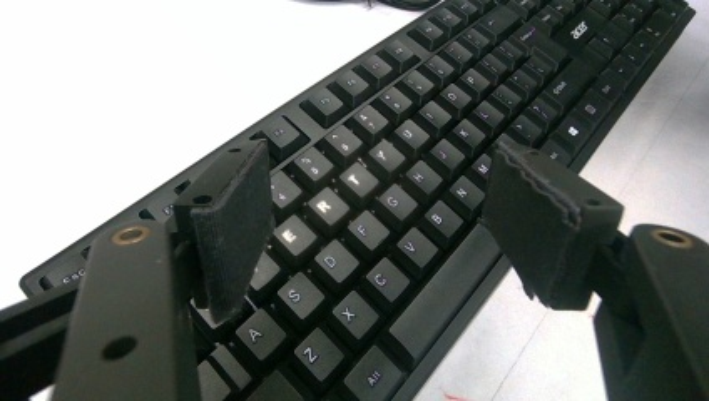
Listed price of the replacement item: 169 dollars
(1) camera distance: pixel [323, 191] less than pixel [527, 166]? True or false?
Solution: false
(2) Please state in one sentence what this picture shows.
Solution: The picture shows the jaws of a gripper positioned over a black computer keyboard on a white surface.
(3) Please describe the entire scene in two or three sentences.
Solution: A black computer keyboard lies diagonally across a white surface, with white characters printed on its keys. The two dark jaws of a gripper extend into view from the left and right sides, above the keyboard. Part of a dark cable is visible at the top edge.
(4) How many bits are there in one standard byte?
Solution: Eight bits
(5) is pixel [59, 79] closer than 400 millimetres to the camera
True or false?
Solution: true
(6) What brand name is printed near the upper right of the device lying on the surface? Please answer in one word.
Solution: Acer
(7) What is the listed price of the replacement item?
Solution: 169 dollars
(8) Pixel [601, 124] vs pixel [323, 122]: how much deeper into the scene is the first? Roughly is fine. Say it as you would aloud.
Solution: thirty-four millimetres
